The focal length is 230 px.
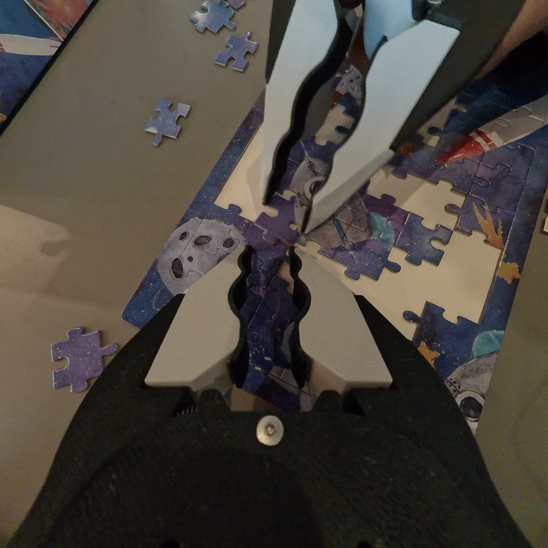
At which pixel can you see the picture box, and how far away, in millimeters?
(29,44), 182 millimeters

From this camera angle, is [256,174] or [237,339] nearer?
[237,339]

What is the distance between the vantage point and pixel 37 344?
146 mm

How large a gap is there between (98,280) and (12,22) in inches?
8.23

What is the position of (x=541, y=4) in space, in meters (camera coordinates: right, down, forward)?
(0.110, -0.111, 0.094)

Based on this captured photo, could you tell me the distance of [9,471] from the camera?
13.1cm

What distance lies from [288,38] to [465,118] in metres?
0.150

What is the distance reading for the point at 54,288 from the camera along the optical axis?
15.4cm

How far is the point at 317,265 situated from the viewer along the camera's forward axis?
0.116 metres

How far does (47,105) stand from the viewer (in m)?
0.188

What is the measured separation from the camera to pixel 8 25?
6.74 inches

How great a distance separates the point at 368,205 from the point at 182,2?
25.3 cm

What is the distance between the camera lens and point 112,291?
0.152 meters

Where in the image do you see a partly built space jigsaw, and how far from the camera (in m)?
(444,258), 0.150 m

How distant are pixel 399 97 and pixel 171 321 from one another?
0.130 meters

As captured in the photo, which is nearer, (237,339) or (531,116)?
(237,339)

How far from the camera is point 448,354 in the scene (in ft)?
0.449

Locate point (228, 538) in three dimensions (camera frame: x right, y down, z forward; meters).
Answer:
(-0.007, 0.043, 0.037)

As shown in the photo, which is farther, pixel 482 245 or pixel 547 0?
pixel 482 245
